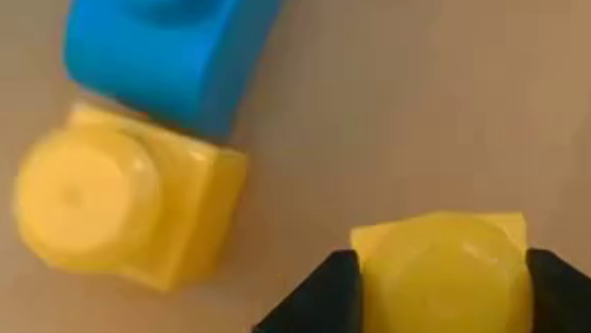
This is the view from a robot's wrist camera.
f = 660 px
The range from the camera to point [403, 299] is 9 cm.
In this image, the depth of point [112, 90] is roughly 14 cm.
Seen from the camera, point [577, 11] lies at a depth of 16 cm.
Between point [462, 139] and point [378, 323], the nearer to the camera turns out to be point [378, 323].
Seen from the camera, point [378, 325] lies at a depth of 9 cm.
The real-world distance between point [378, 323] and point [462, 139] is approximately 8 cm.
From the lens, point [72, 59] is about 14 cm away.
